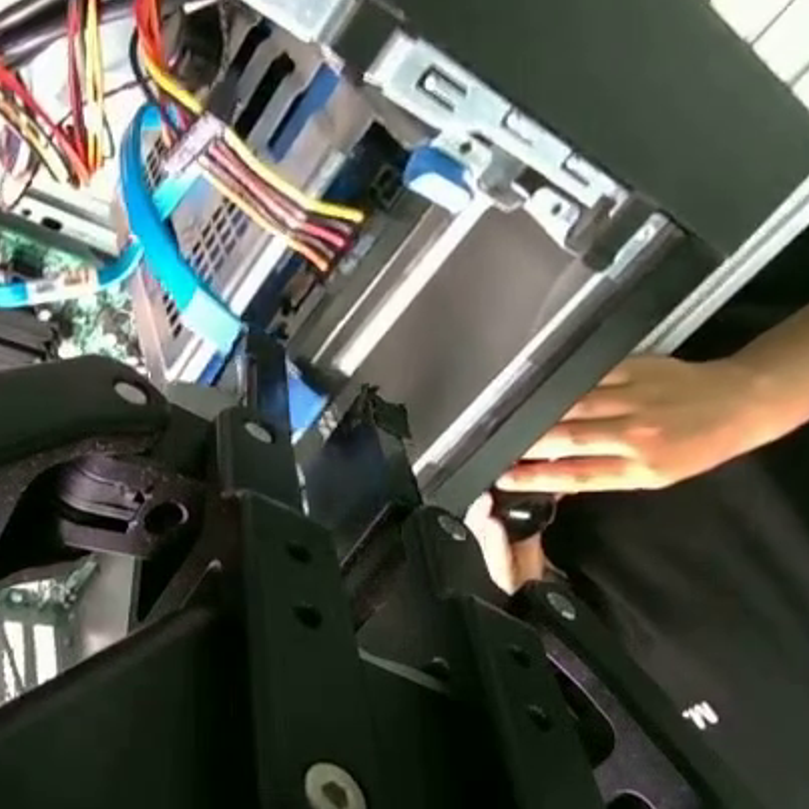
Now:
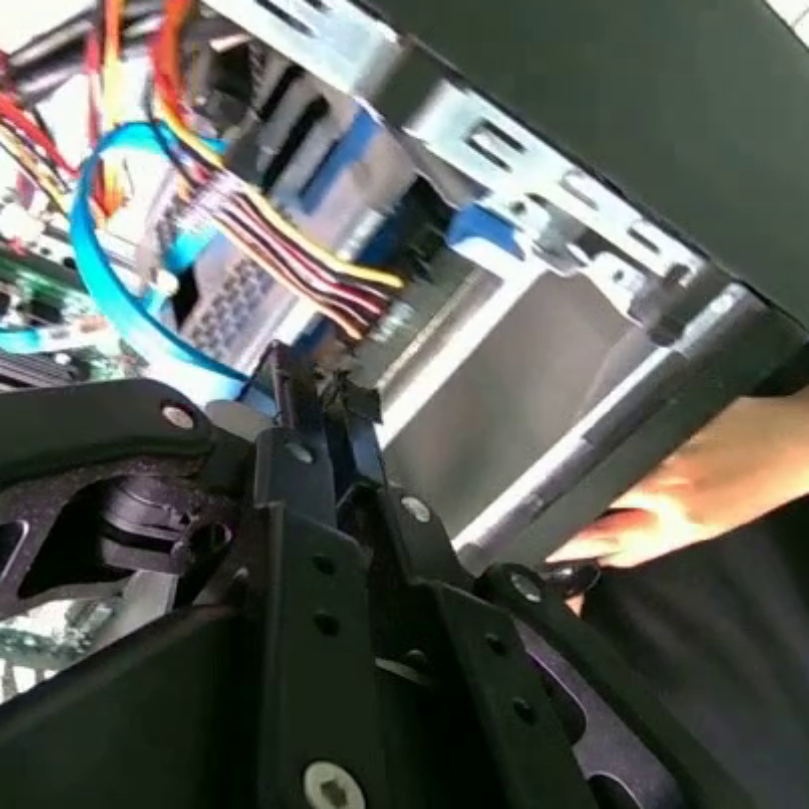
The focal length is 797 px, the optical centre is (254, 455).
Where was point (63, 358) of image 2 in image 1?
[45, 315]
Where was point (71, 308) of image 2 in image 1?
[51, 266]
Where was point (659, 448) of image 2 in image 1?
[599, 366]
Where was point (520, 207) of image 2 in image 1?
[467, 147]
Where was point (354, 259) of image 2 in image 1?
[322, 197]
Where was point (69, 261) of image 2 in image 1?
[48, 221]
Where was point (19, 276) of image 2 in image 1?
[1, 235]
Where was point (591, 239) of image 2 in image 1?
[530, 176]
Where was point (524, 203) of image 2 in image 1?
[470, 143]
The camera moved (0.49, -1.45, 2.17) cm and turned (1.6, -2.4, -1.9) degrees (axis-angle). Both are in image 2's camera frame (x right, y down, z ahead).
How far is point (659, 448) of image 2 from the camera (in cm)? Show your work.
Same point in image 1: (599, 366)
Lens distortion: small
Without the rotation = (599, 366) rotated by (-1.6, 2.4, 1.9) degrees = (641, 399)
Disparity in y = 399 - 448 = -49 px
Pixels from centre = 399 - 455 = -56 px
Depth = (focal length * move down - pixels from centre * move ahead) / disparity = (797 * (-1.45) - (-56) * 2.17) / (-49) = (-1155.65 - (-121.52)) / (-49) = -1034.13 / (-49) = 21.1 cm
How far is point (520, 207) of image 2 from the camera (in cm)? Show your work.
Same point in image 1: (467, 147)
Lens distortion: small
Without the rotation = (467, 147) rotated by (-1.6, 2.4, 1.9) degrees = (511, 176)
Disparity in y = 176 - 207 = -31 px
Pixels from centre = 176 - 455 = -279 px
Depth = (focal length * move down - pixels from centre * move ahead) / disparity = (797 * (-1.45) - (-279) * 2.17) / (-31) = (-1155.65 - (-605.43)) / (-31) = -550.22 / (-31) = 17.7 cm
